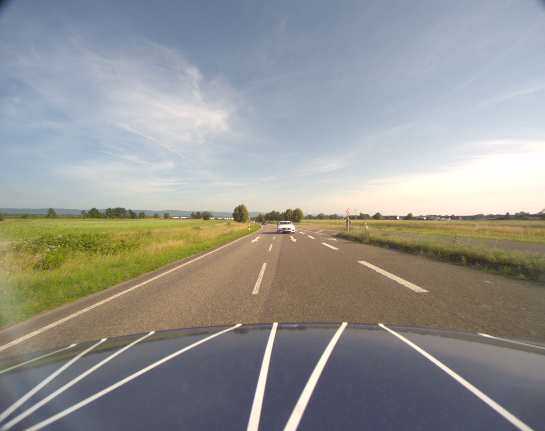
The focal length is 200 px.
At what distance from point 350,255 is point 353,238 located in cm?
597

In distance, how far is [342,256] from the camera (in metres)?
8.76

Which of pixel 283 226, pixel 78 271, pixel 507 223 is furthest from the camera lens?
pixel 507 223

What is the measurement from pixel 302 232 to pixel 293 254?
14862 mm

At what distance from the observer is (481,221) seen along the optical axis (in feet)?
122

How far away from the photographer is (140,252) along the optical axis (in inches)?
428

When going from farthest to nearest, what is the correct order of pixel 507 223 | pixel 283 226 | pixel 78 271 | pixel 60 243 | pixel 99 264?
pixel 507 223, pixel 283 226, pixel 60 243, pixel 99 264, pixel 78 271

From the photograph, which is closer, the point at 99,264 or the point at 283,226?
the point at 99,264

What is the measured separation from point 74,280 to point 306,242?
38.4ft

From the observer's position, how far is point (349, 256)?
8.72m

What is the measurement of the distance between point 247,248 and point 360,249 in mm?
6390

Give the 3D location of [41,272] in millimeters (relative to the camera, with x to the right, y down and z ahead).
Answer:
(-8307, 2047, 7483)

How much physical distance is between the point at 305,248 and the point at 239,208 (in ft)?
207

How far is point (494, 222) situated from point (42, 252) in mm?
53927

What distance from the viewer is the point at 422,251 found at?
26.7ft

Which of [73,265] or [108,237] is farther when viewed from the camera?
[108,237]

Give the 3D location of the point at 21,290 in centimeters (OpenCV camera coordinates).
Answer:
(-645, 193, 535)

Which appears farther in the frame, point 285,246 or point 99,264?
point 285,246

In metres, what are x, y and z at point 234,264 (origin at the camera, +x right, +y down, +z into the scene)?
(-1.45, 1.90, 7.90)

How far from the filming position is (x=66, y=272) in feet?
22.7

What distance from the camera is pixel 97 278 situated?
6.21 metres

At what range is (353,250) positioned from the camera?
33.9 feet

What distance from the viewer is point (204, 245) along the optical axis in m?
13.9
